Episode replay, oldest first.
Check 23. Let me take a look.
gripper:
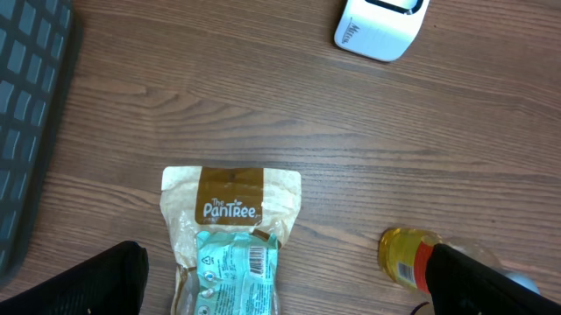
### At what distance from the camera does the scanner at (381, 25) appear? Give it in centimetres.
32.3cm

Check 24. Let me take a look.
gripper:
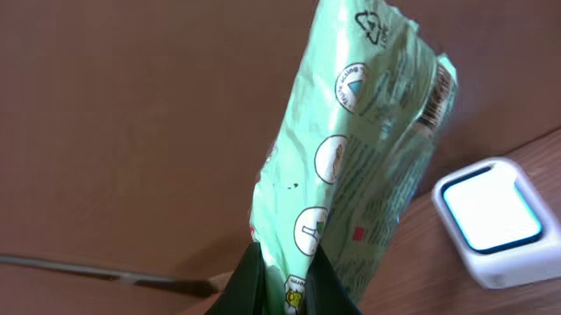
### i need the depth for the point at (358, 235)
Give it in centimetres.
11.0cm

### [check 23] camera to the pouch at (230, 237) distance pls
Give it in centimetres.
28.3cm

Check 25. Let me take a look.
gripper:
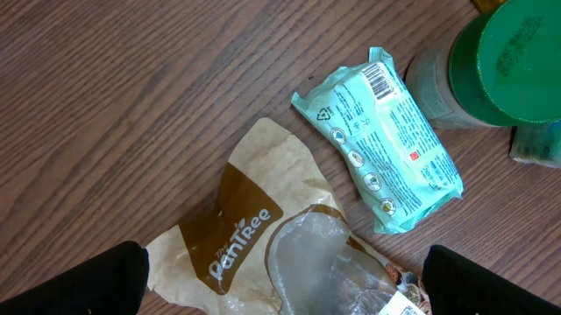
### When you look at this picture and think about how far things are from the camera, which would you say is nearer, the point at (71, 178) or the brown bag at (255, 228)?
the brown bag at (255, 228)

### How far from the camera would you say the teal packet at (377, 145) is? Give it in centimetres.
19.7cm

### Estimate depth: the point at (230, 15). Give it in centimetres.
21.7cm

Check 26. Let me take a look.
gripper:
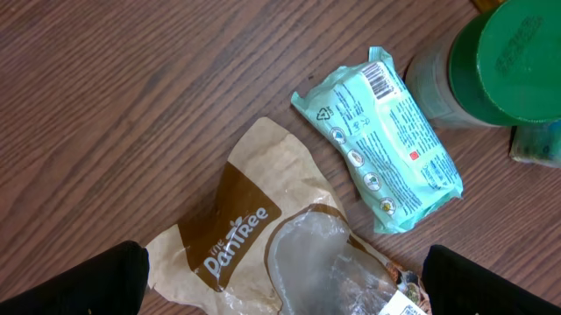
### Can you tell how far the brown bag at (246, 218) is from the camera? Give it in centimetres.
18.7cm

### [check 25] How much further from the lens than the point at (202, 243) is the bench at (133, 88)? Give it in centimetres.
3.0cm

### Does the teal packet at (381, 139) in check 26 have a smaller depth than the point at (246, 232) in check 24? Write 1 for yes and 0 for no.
1

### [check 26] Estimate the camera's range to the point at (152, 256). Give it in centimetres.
21.0cm

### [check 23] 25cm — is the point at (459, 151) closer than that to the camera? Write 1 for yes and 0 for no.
0

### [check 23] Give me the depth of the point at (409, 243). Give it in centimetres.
28.5cm

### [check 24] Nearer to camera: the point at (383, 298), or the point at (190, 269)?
the point at (383, 298)

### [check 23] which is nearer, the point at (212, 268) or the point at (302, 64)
the point at (212, 268)

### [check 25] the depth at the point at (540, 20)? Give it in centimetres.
13.9cm

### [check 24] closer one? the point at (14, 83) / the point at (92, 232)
the point at (14, 83)

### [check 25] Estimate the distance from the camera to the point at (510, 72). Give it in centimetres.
14.0cm

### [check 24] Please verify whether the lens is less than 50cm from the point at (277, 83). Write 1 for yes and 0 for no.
1

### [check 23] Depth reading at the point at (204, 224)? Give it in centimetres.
29.1cm

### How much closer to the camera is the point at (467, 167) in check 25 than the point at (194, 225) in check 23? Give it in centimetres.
6.3cm

